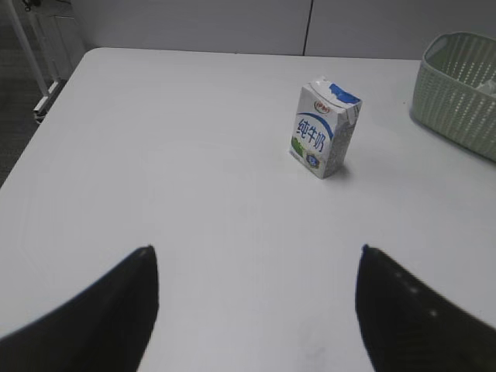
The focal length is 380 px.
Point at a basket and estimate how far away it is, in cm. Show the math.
Position in the image: (459, 61)
Endpoints: (454, 33), (454, 141)
Size in the image = 141 - 33 = 108 px
Physical size ≈ 16.3 cm
Distance from the camera = focal length · physical size / size in the image = 380 · 16.3 / 108 = 57.4 cm
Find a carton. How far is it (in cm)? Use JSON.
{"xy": [328, 110], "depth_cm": 42.6}
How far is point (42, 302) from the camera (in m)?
0.36
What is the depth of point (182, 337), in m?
0.34
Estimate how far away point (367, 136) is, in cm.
55.3
